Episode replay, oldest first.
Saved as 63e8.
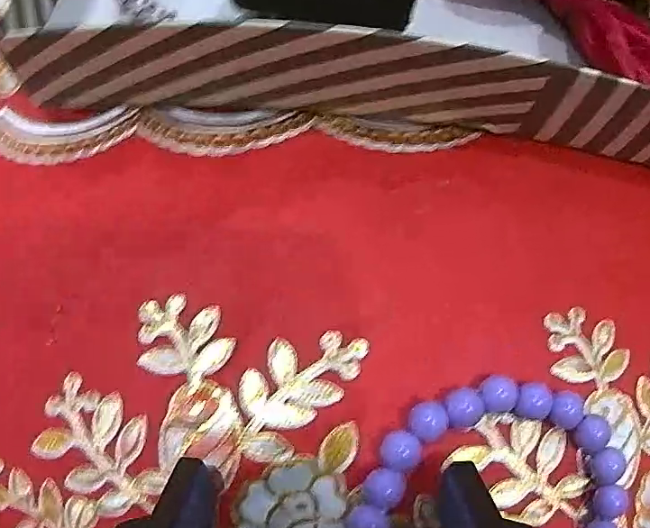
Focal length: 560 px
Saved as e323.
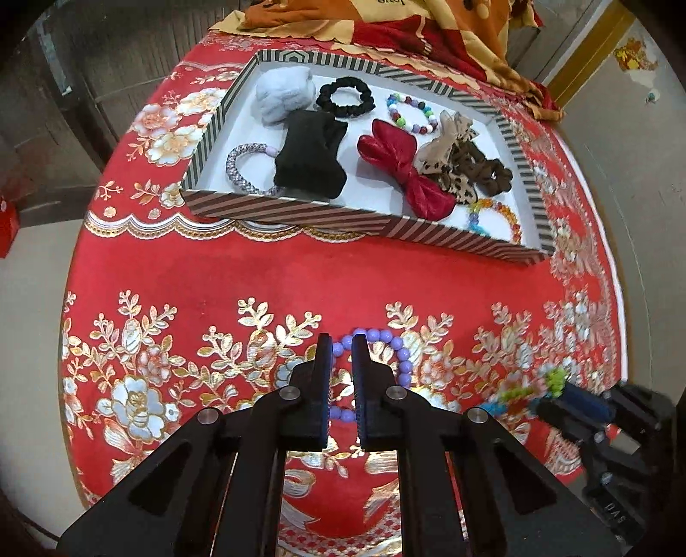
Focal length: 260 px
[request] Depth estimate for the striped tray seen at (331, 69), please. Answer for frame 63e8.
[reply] 13 centimetres
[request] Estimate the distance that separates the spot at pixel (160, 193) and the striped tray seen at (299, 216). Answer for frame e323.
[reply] 13 centimetres
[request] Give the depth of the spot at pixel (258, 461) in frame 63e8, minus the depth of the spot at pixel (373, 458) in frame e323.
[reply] -3 centimetres
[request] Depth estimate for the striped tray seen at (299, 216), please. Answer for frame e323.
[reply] 18 centimetres
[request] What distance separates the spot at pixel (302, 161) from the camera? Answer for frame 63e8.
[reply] 15 centimetres
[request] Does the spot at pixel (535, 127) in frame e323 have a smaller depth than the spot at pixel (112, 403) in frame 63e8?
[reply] no
